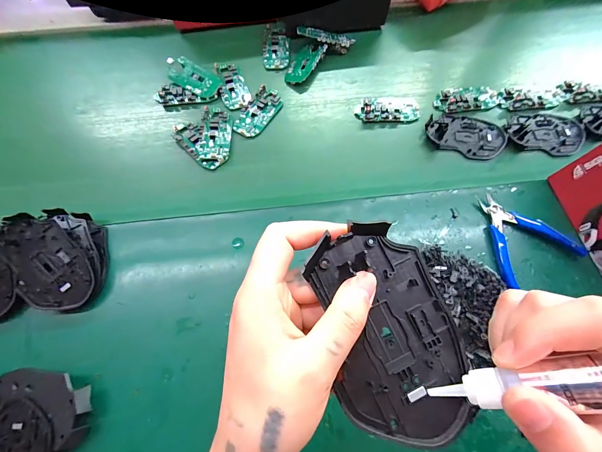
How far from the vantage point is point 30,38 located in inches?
21.65

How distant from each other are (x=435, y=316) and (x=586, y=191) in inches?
13.24

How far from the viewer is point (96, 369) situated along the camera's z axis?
0.995 ft

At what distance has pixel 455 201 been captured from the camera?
1.219 feet

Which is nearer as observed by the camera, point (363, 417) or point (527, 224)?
point (363, 417)

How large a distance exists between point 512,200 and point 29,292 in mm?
604

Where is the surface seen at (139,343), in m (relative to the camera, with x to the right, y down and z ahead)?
(-0.182, 0.132, 0.315)

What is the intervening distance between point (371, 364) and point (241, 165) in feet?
1.098

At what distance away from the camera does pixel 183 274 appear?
13.38 inches

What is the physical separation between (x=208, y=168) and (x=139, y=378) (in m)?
0.270

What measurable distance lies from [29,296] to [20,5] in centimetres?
59.2

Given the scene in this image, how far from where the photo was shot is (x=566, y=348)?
113 mm

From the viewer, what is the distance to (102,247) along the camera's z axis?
1.133ft

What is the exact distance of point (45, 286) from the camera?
0.311 meters

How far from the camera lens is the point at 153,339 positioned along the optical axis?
317mm

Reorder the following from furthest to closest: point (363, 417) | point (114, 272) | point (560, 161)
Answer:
1. point (560, 161)
2. point (114, 272)
3. point (363, 417)

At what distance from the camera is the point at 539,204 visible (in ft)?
1.240

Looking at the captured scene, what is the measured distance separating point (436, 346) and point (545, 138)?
438 millimetres

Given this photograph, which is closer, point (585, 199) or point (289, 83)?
point (585, 199)

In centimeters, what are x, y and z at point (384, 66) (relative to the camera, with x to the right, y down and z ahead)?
(14.5, -27.7, 48.5)

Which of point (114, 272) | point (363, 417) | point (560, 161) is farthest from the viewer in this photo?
point (560, 161)

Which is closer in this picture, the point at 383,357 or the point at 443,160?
the point at 383,357

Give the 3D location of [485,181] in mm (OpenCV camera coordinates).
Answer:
(257, -62, 387)
